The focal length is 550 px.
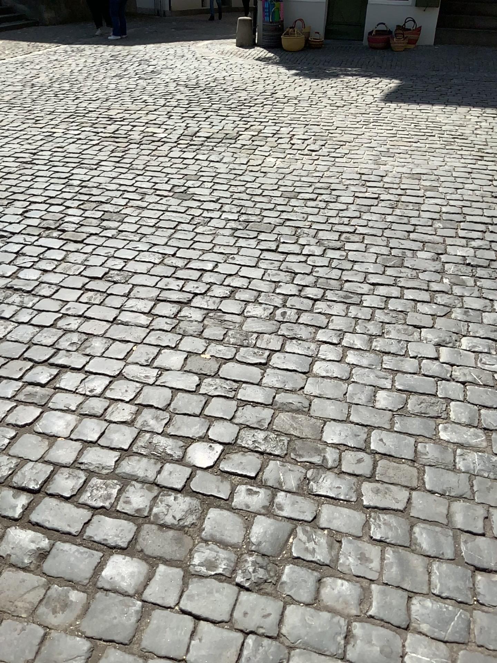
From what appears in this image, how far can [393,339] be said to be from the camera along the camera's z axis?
2625 millimetres

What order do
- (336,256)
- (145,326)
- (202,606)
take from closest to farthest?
(202,606), (145,326), (336,256)

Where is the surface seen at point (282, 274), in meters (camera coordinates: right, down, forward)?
(0.19, -0.31, 3.14)

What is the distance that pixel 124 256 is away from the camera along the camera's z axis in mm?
3324

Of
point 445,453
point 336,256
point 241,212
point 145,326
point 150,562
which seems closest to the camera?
point 150,562

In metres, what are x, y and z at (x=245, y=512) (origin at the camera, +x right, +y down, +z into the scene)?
(-0.01, 0.61, 1.84)

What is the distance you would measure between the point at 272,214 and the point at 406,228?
91cm

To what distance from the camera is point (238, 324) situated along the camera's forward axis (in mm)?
2738

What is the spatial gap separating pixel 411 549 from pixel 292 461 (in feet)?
1.65

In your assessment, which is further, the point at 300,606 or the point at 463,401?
the point at 463,401

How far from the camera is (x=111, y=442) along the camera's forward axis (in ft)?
6.82

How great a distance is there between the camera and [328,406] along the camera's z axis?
2.25 metres

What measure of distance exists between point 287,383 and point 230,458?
0.48m

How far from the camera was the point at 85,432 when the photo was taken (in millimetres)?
2119

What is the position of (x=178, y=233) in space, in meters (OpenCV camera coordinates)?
(-0.46, -0.63, 3.59)

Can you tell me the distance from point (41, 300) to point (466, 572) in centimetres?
233

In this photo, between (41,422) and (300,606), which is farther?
(41,422)

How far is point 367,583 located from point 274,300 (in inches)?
62.4

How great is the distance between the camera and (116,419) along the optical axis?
218cm

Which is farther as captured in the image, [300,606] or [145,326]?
[145,326]

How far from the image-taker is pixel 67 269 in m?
3.20

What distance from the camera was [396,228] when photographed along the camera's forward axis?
367 cm

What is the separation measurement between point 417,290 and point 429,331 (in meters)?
0.40
